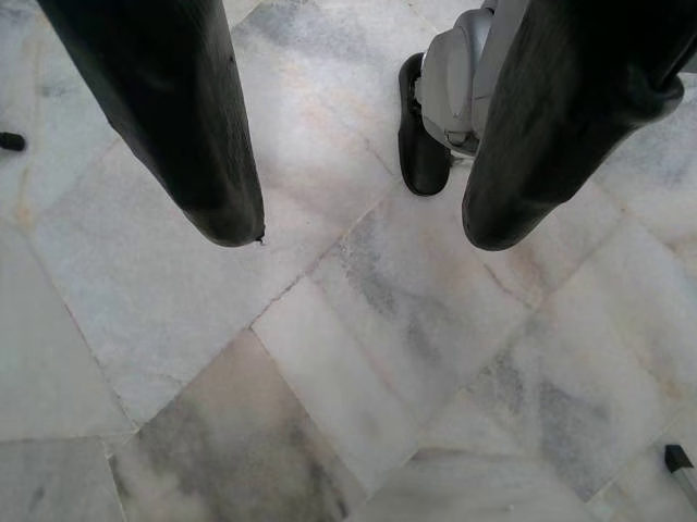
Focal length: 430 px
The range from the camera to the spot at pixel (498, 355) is 635 mm.
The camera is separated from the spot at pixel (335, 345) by 633 mm.
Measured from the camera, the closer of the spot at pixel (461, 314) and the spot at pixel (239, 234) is the spot at pixel (239, 234).
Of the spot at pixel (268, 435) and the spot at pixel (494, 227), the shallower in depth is the spot at pixel (494, 227).
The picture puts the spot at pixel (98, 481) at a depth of 639 mm.
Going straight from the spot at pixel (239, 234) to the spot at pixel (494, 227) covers 55 mm.
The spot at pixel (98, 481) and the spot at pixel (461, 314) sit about 593 mm from each other.
